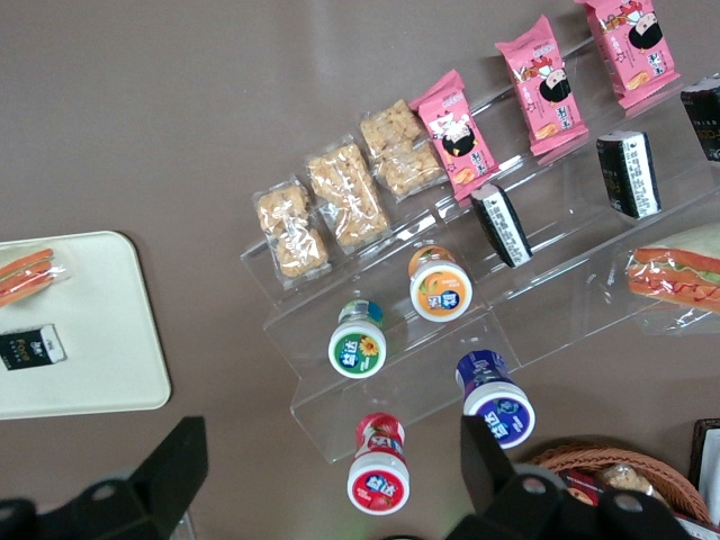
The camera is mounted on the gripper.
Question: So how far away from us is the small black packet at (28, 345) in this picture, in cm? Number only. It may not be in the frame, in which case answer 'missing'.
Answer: 59.3

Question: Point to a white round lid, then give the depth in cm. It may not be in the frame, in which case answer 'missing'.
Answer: (357, 343), 41.4 centimetres

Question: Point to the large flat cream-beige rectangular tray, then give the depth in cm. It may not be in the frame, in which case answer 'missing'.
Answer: (96, 327), 61.2 centimetres

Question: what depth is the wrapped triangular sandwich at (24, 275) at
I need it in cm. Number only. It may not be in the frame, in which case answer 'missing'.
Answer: 55.4

